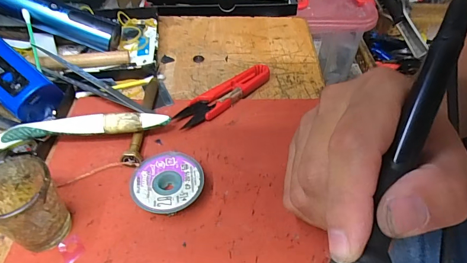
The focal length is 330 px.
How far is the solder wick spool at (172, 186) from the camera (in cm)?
21.2
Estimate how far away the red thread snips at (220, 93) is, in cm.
27.5
